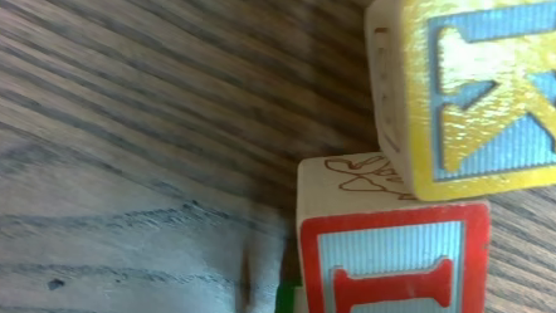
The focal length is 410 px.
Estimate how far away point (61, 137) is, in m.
0.085
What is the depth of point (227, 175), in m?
0.090
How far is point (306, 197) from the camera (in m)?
0.070
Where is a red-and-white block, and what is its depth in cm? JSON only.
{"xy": [394, 249], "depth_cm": 6.4}
